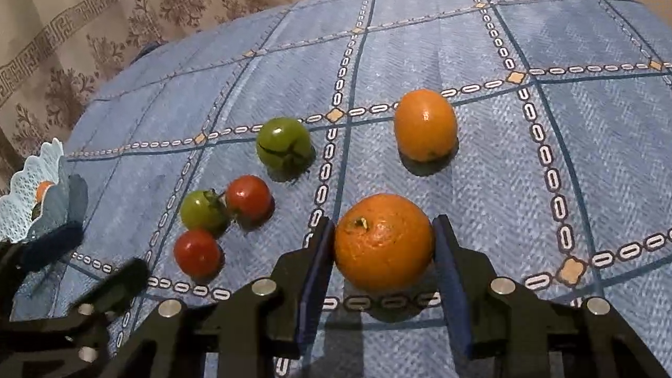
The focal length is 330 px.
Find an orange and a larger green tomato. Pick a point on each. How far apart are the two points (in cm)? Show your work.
Orange: at (385, 235), depth ≈ 10.5 cm
Larger green tomato: at (285, 149), depth ≈ 18.1 cm
Difference in the image plane ≈ 6.3 cm
Depth difference = 18.1 - 10.5 = 7.6 cm
Total distance = √(difference in the image plane² + depth difference²) = √(6.3² + 7.6²) = 9.9 cm
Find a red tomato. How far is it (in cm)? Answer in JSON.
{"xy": [197, 254], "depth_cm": 14.5}
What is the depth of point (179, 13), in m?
0.613
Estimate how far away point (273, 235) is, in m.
0.167
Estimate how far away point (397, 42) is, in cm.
27.5
